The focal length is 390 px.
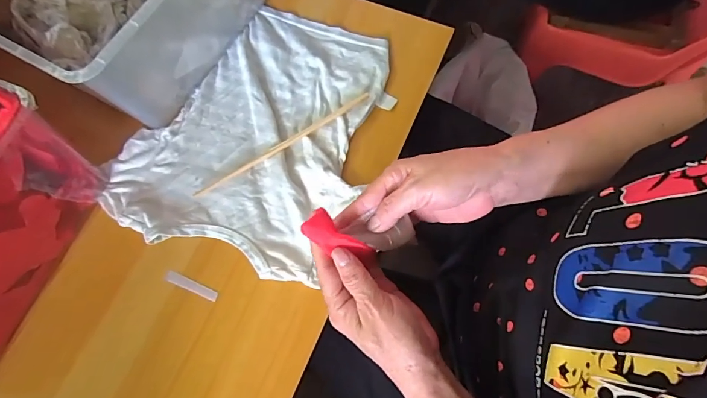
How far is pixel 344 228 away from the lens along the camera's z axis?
344mm

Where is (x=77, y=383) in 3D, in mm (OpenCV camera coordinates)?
(-264, 177, 376)

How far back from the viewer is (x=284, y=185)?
1.399 feet

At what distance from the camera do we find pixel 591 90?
1044 mm

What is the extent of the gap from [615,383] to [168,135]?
18.30 inches

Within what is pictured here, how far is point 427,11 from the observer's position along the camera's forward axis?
1058mm

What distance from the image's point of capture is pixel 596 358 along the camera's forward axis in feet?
0.723

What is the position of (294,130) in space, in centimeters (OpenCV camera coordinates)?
(-6.9, -8.0, 45.8)

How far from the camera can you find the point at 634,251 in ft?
0.712

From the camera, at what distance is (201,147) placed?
1.496 feet

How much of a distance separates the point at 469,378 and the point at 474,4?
0.957m

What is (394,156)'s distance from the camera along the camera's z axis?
454 millimetres

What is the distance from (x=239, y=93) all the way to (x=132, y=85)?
0.115 m

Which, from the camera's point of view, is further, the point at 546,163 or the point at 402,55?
the point at 402,55

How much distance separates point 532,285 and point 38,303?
48.4 centimetres

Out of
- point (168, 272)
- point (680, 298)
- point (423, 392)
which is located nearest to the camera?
point (680, 298)

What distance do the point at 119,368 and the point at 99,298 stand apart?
7.7 cm

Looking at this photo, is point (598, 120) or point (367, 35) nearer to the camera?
point (598, 120)

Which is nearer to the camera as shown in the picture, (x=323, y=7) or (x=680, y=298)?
(x=680, y=298)

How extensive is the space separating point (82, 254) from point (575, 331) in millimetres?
467

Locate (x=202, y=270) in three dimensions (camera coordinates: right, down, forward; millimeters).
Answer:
(-159, 75, 413)

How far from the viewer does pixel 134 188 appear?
0.439m

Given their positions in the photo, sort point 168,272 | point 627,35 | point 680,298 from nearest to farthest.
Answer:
point 680,298, point 168,272, point 627,35
